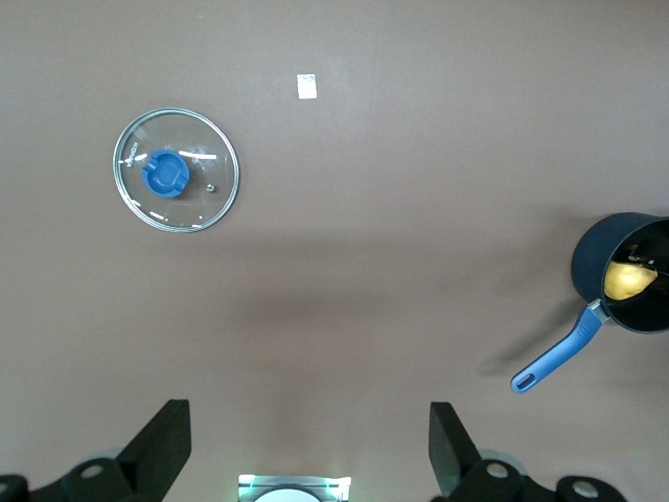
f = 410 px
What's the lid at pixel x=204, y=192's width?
roughly 0.174 m
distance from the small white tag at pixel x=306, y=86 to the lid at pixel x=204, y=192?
roughly 0.206 m
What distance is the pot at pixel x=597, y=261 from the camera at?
roughly 0.572 m
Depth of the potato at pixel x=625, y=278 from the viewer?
roughly 0.608 m
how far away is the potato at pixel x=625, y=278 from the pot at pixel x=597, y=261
roughly 0.080 m
